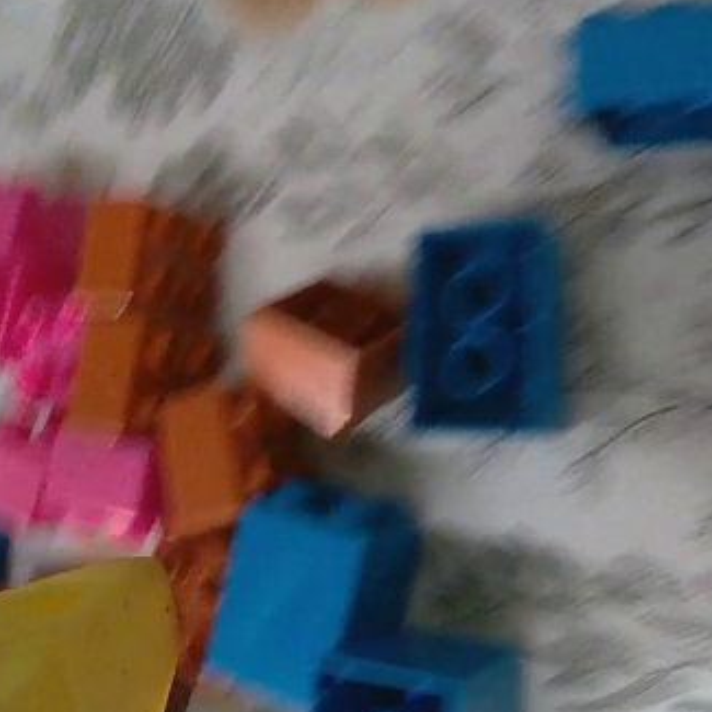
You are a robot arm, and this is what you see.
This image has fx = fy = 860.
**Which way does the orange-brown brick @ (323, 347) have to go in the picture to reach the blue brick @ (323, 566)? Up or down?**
down

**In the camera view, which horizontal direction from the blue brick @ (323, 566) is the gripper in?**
right

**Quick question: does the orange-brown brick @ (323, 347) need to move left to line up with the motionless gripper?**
no

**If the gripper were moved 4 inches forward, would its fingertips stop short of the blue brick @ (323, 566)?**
no

